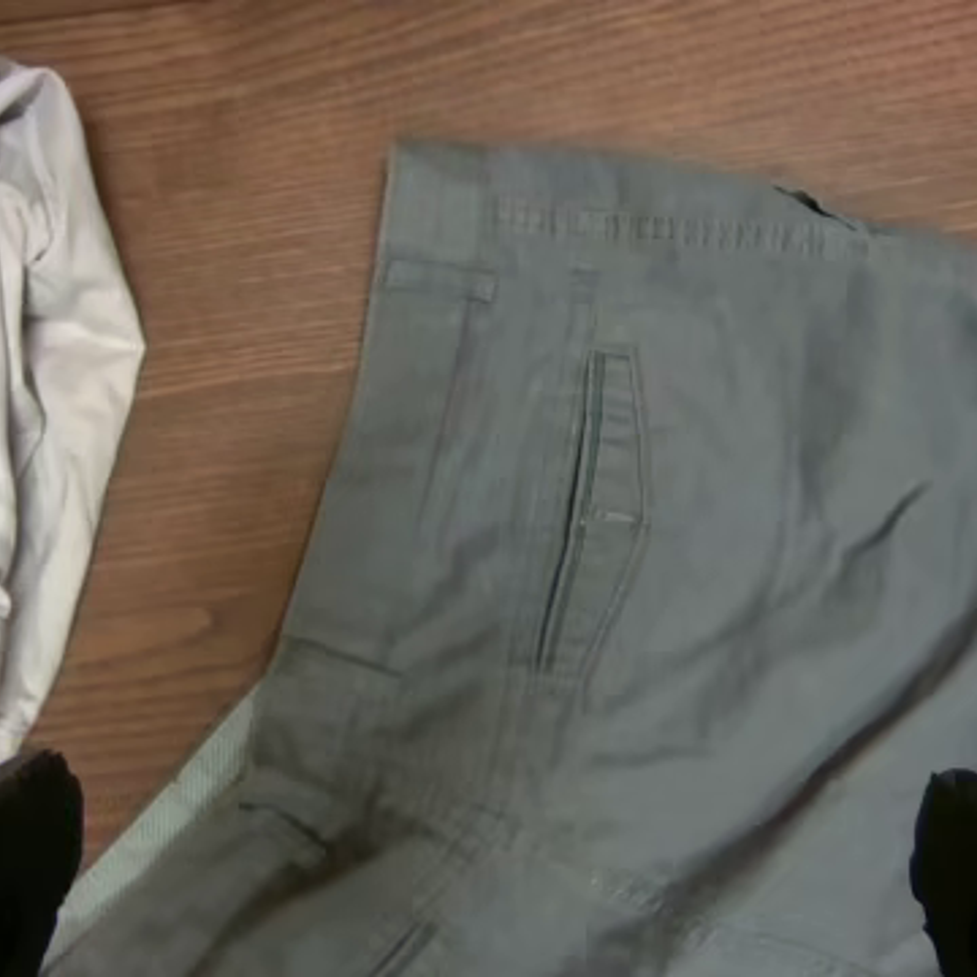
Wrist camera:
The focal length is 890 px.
Prompt: Operator check: the mid-grey woven shorts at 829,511 left or right of TCP?
Response: Right

Prompt: By how much should the gripper move forward to bring its tips level with the slit back pocket at 611,500 in meters?
Response: 0.253 m

Prompt: can u tell if the slit back pocket at 611,500 is left or right of gripper
Response: Right

Prompt: Estimate how much forward motion is left before the fingertips draw even with the mid-grey woven shorts. Measure in meters.
Response: 0.253 m

